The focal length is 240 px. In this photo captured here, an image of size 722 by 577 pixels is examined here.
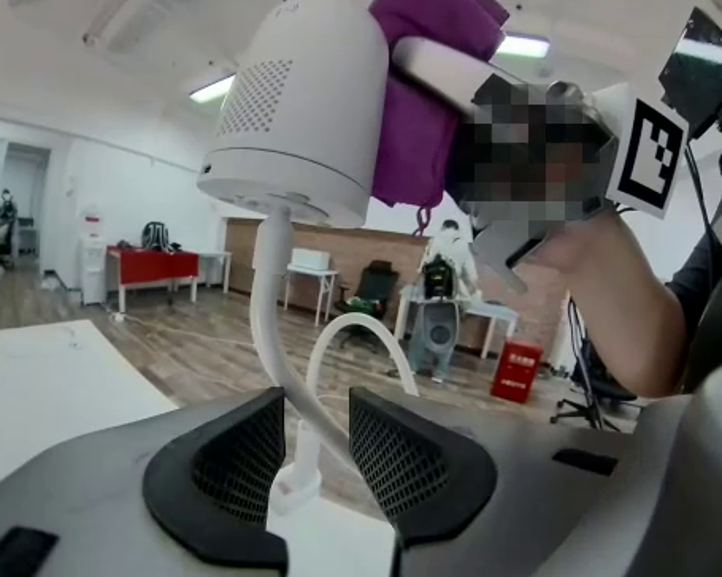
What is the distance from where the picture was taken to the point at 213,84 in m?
1.93

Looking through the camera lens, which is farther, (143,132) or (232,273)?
(232,273)

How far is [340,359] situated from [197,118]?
453.2 cm

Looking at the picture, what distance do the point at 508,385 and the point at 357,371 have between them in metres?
1.55

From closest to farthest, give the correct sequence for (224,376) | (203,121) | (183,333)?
(224,376)
(183,333)
(203,121)

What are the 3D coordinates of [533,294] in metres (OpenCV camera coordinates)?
(2.307, 0.100, 2.955)

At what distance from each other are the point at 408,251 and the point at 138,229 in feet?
13.08

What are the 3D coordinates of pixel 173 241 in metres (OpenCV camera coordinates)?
(-3.091, -0.758, 3.202)

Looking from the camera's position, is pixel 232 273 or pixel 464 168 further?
pixel 232 273

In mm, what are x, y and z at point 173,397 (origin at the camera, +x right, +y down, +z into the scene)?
(-1250, 786, 1280)

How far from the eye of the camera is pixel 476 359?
3.30 metres

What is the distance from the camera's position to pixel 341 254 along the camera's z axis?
3.53 m

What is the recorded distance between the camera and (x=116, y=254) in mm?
1937

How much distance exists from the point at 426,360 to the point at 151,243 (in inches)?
153.16

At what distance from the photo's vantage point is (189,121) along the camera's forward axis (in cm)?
284.3

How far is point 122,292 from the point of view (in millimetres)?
2048

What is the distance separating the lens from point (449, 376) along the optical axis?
8.793 ft

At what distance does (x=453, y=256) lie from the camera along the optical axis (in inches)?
92.44

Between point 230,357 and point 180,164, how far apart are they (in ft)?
11.06

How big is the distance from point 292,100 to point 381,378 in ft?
8.18

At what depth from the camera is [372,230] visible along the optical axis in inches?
133.82

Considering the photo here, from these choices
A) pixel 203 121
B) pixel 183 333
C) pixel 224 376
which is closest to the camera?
pixel 224 376

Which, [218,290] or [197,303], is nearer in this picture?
[197,303]
